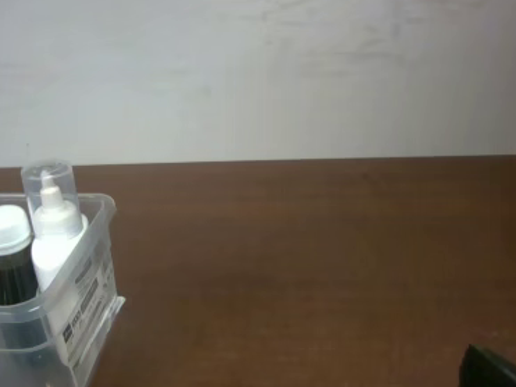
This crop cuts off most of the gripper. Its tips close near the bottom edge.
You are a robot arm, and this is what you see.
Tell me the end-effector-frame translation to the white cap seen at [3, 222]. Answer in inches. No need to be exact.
5 inches left, 2 inches down and 7 inches forward.
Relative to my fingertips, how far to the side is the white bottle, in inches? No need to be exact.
4 inches left.
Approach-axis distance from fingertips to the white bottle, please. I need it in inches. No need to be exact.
7 inches.
